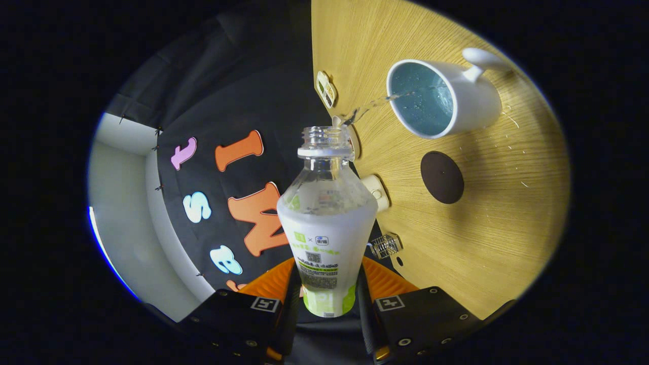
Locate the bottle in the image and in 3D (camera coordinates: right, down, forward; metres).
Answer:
(327, 223), at (-0.001, 0.019, 0.077)

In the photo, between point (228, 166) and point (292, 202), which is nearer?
point (292, 202)

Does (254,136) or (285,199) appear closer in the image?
(285,199)

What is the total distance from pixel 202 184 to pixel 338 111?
86.8 centimetres

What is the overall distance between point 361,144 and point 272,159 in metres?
0.45

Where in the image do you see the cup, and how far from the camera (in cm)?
(441, 96), 12.9 cm

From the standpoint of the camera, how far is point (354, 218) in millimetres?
80

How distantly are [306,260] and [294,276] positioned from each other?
0.04 meters

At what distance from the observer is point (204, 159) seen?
0.77 metres

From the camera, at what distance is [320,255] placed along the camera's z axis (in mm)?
87

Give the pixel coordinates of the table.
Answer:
(481,243)

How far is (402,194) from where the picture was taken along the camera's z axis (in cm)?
40.8

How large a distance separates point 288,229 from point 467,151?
0.785 feet

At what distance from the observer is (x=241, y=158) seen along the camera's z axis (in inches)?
30.39

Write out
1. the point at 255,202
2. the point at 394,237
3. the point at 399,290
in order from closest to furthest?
the point at 399,290
the point at 394,237
the point at 255,202

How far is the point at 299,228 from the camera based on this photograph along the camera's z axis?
8.1 centimetres

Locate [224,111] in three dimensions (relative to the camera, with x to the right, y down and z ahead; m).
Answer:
(-0.650, -0.556, 0.772)

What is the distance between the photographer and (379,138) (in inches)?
15.92

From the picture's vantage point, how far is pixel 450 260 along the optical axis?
10.62 inches

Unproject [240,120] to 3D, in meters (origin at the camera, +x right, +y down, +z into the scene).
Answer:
(-0.506, -0.450, 0.774)
